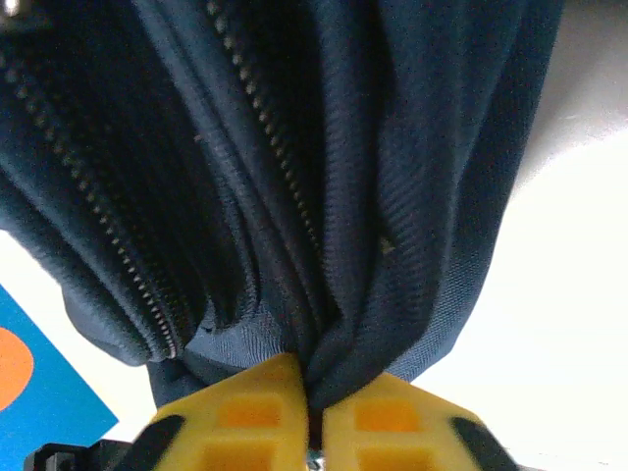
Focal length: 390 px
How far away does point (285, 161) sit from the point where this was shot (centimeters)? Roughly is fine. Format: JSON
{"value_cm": 7}

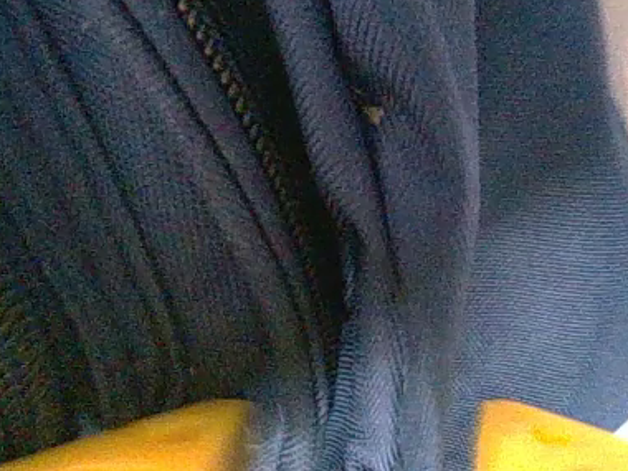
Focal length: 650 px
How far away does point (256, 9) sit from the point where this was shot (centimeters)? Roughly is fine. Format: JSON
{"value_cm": 8}

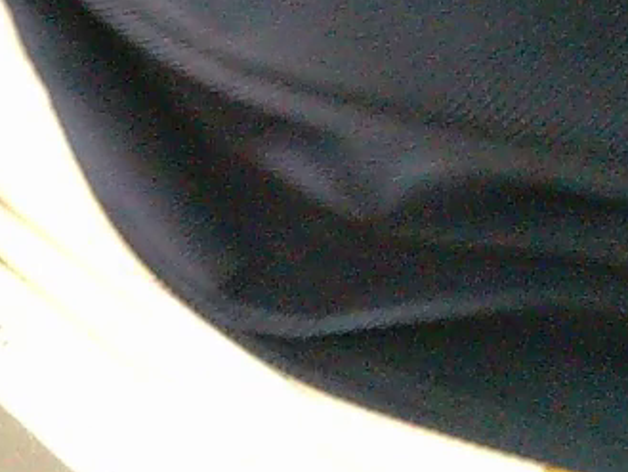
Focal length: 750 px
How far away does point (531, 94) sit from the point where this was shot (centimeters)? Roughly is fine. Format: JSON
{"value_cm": 14}

